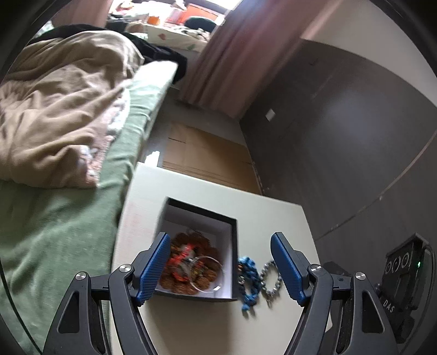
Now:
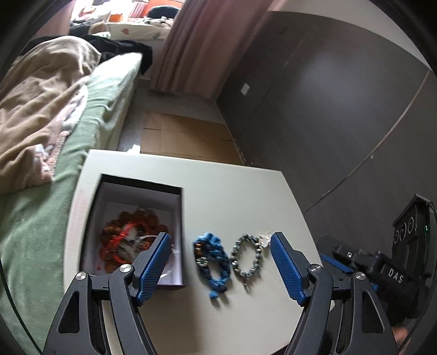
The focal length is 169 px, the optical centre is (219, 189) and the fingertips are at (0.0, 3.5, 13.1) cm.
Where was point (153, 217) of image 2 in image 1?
[205, 240]
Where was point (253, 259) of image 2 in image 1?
[276, 281]
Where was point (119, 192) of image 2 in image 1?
[177, 214]
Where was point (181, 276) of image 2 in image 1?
[231, 292]
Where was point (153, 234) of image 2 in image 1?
[206, 255]
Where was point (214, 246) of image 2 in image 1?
[250, 268]
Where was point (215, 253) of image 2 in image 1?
[251, 274]
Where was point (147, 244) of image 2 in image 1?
[201, 264]
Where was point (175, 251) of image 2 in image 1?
[224, 270]
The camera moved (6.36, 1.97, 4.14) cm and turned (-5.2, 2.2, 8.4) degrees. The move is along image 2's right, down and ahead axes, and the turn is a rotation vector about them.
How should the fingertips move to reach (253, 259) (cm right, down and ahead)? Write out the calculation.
Same point in image 1: (276, 281)
Lens distortion: too large to triangulate
Depth by eye ≈ 24.4 cm
Right of the camera ≈ 5.3 cm
Down from the camera ≈ 10.9 cm
Offset = (right, down, depth) − fingertips = (5.3, 10.9, 24.4) − (0.0, 3.5, 13.1) = (5.3, 7.4, 11.3) cm
Between the fingers? no
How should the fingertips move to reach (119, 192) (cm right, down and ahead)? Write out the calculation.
Same point in image 1: (177, 214)
Lens distortion: too large to triangulate
Depth by eye ≈ 18.5 cm
Right of the camera ≈ -12.6 cm
Down from the camera ≈ 0.3 cm
Offset = (right, down, depth) − fingertips = (-12.6, 0.3, 18.5) − (0.0, 3.5, 13.1) = (-12.6, -3.2, 5.4) cm
Between the fingers? no
